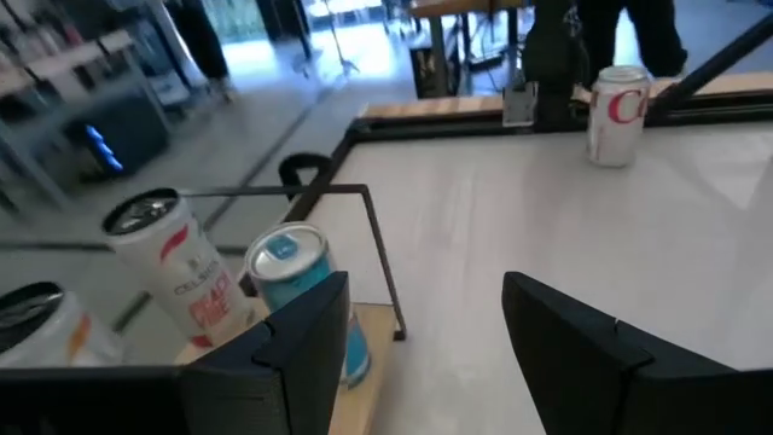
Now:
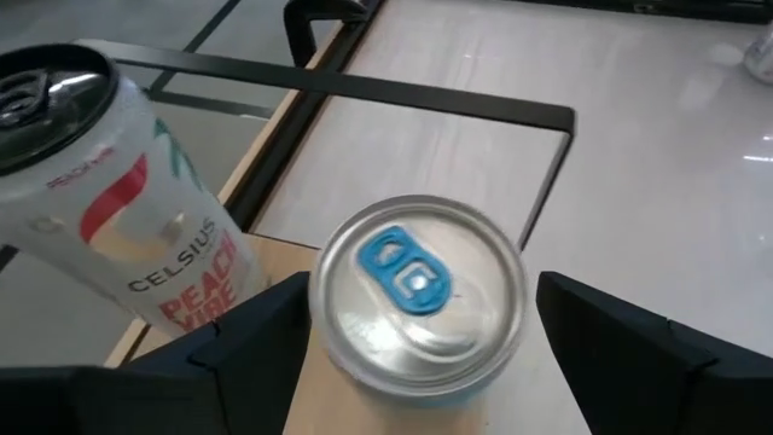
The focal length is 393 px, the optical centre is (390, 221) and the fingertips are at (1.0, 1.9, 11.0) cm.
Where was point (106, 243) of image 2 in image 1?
[168, 263]
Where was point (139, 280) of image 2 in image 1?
[180, 286]
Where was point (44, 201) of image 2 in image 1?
[145, 242]
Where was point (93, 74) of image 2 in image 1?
[171, 197]
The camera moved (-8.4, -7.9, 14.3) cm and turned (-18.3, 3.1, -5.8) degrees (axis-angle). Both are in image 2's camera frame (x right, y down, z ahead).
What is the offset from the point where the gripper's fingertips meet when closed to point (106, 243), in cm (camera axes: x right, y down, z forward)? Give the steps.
Same point in image 1: (168, 263)
Lens distortion: small
Corrected for the turn = (168, 263) rotated by (18.3, -3.1, 5.8) degrees = (136, 110)
Shift in y = 110 − 243 = -133 px
Pixels from centre = 110 − 221 = -111 px
Depth = (focal length × move down − pixels from centre × move ahead) ÷ shift = (393 × (-7.9) − (-111) × 14.3) ÷ (-133) = (-3104.7 − (-1587.3)) ÷ (-133) = -1517.4 ÷ (-133) = 11.4 cm
Right of the camera = (x − centre x) × depth ÷ focal length = (106 − 390) × 11.4 ÷ 393 = -8.2 cm
Down from the camera = (y − centre y) × depth ÷ focal length = (243 − 221) × 11.4 ÷ 393 = 0.6 cm
From the fingertips = (right, down, depth) − fingertips = (-8.2, 0.6, 11.4) − (1.0, 1.9, 11.0) = (-9.2, -1.3, 0.4) cm
Between the fingers? no
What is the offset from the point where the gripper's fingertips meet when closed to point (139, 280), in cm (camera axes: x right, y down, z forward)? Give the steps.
Same point in image 1: (180, 286)
Lens distortion: small
Corrected for the turn = (180, 286) rotated by (18.3, -3.1, 5.8) degrees = (151, 136)
Shift in y = 136 − 280 = -144 px
Pixels from centre = 136 − 221 = -85 px
Depth = (focal length × move down − pixels from centre × move ahead) ÷ shift = (393 × (-7.9) − (-85) × 14.3) ÷ (-144) = (-3104.7 − (-1215.5)) ÷ (-144) = -1889.2 ÷ (-144) = 13.1 cm
Right of the camera = (x − centre x) × depth ÷ focal length = (139 − 390) × 13.1 ÷ 393 = -8.4 cm
Down from the camera = (y − centre y) × depth ÷ focal length = (280 − 221) × 13.1 ÷ 393 = 2.0 cm
From the fingertips = (right, down, depth) − fingertips = (-8.4, 2.0, 13.1) − (1.0, 1.9, 11.0) = (-9.4, 0.1, 2.1) cm
Between the fingers? no
